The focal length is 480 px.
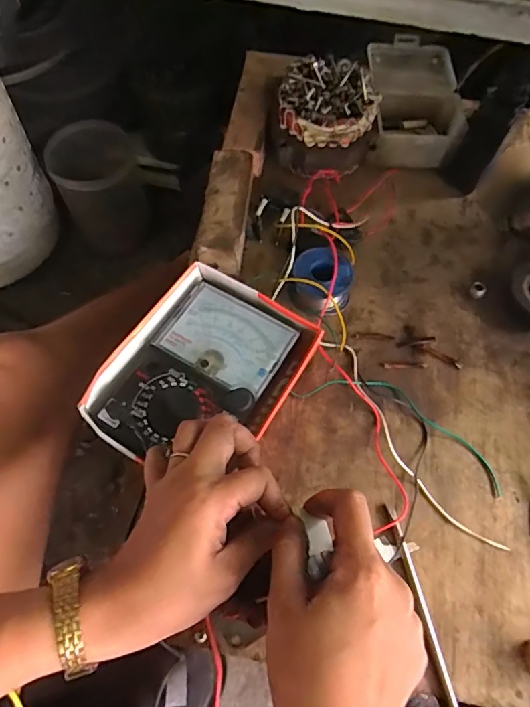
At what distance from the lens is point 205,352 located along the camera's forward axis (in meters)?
0.384

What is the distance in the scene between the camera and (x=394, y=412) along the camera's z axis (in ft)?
1.302

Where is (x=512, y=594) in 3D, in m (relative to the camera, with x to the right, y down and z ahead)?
(0.176, 0.171, 0.340)

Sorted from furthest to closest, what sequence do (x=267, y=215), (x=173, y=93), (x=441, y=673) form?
(x=173, y=93) → (x=267, y=215) → (x=441, y=673)

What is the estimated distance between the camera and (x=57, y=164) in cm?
80.8

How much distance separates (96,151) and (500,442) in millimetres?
766

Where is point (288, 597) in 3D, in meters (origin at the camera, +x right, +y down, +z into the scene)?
(0.012, 0.127, 0.249)

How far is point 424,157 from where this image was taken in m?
0.504

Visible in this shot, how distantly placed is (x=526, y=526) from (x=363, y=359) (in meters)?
0.178

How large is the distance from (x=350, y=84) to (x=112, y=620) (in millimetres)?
472

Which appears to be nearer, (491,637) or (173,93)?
(491,637)

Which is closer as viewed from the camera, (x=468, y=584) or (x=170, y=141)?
(x=468, y=584)

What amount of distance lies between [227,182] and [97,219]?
1.177 ft

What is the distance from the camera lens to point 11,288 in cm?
79.6

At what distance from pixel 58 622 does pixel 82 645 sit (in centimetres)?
1.7

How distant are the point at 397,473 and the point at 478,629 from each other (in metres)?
0.115

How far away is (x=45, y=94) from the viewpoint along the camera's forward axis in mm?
756

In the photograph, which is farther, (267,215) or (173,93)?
(173,93)

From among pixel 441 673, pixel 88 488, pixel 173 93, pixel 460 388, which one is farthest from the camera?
pixel 173 93

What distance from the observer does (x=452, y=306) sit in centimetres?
44.9

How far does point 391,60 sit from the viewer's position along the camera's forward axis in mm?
545

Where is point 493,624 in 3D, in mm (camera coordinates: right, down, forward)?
(158, 187, 330)

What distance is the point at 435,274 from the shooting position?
46.6 centimetres
